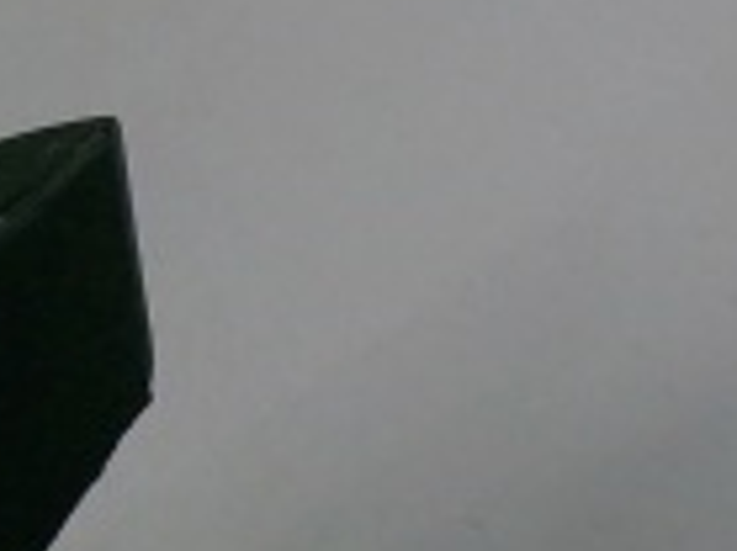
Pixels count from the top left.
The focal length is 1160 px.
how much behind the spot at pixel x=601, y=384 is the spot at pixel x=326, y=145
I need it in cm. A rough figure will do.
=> 4 cm.
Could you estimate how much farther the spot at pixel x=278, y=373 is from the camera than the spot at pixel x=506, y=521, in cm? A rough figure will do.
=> 3 cm.
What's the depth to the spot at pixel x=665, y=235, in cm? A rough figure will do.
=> 19 cm.
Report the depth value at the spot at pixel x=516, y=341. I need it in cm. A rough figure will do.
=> 19 cm.
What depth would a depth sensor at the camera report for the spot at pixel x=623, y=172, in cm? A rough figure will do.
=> 20 cm.
